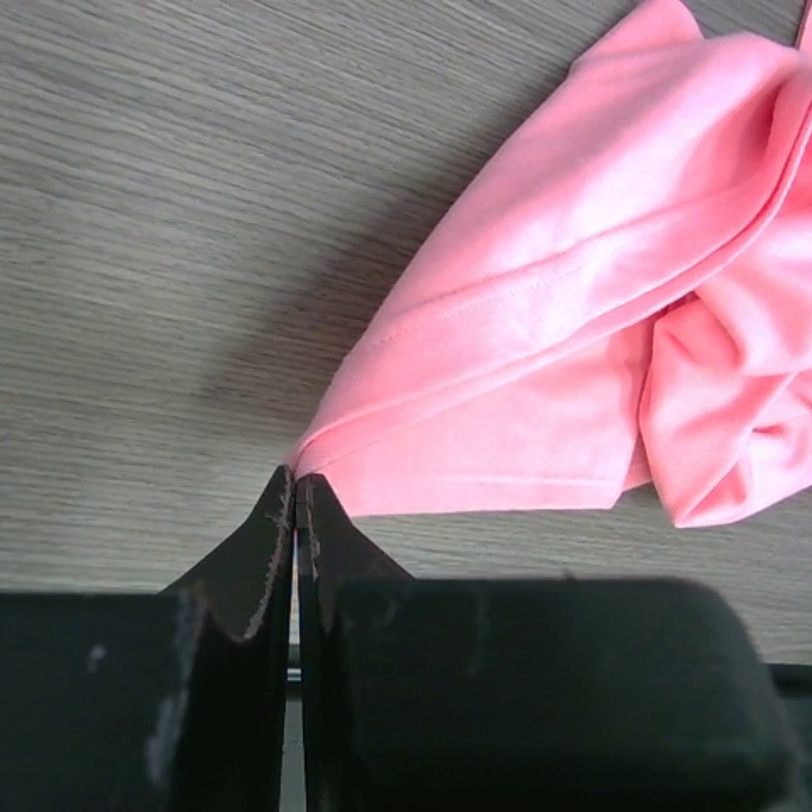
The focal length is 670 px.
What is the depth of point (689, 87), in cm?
20.1
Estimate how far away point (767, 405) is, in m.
0.24
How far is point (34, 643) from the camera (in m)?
0.03
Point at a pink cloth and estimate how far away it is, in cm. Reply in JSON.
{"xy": [623, 313], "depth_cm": 20.5}
